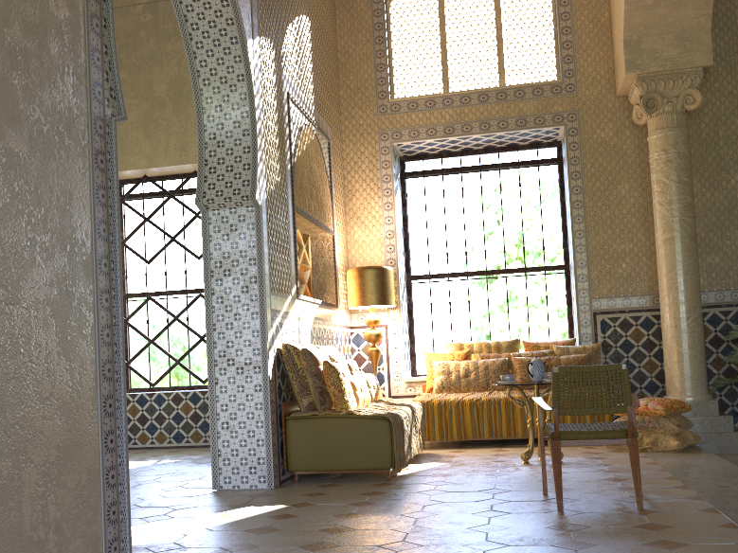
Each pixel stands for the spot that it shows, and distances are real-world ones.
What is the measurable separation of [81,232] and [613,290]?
32.3 ft

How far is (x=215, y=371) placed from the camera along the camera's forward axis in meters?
9.18

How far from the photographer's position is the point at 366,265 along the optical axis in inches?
555

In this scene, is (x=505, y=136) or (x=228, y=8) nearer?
(x=228, y=8)

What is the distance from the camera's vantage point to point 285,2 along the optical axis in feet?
36.6

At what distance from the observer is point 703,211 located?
1327cm

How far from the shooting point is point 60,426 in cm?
490

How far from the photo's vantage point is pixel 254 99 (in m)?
9.30

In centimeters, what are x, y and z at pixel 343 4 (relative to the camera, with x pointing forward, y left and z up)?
(1460, 44, 465)

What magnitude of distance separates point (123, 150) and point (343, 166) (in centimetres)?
406

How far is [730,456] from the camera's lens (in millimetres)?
11319

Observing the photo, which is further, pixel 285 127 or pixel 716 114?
pixel 716 114

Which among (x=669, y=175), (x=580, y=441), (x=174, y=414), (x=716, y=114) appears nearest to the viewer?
(x=580, y=441)

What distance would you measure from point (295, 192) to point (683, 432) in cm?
596

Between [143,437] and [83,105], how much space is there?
10.0 metres

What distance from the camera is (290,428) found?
9358mm

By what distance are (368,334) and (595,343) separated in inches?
142

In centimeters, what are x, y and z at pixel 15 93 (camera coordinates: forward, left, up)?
(475, 200, 104)

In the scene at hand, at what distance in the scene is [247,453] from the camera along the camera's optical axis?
903 centimetres

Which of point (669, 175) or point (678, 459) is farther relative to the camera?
point (669, 175)

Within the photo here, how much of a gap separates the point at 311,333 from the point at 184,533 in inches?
189

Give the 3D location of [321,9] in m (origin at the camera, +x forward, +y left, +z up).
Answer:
(13.44, 0.75, 4.20)

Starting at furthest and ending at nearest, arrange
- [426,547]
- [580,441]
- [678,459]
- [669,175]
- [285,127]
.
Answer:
1. [669,175]
2. [285,127]
3. [678,459]
4. [580,441]
5. [426,547]
